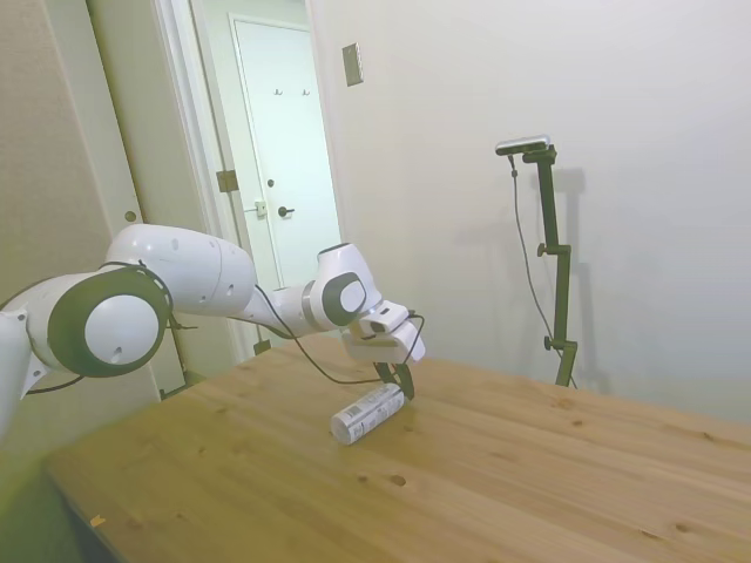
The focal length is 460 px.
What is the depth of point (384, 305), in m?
0.889
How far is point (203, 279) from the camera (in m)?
0.574
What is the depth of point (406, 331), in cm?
85.3
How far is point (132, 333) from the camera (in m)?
0.450
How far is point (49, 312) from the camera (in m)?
0.443
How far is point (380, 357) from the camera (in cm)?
92.2
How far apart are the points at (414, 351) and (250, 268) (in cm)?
35.8
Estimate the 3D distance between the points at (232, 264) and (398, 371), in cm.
43.8
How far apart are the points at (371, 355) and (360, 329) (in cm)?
9.2
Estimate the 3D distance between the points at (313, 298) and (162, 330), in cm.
31.7
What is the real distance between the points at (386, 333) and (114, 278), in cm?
49.3
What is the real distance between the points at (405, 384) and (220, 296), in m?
0.459
